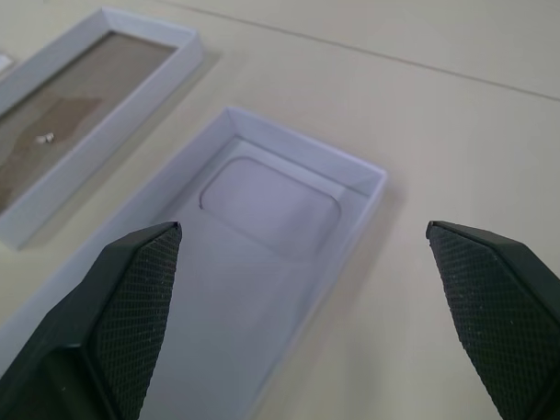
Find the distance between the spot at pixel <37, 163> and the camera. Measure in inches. about 9.2 inches
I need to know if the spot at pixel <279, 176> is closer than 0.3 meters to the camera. yes
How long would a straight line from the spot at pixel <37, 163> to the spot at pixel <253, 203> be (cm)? about 15.1 centimeters
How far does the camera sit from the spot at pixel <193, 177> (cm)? about 21.6 centimeters
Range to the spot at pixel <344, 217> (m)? about 0.188 meters
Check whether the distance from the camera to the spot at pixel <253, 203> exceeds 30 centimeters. no
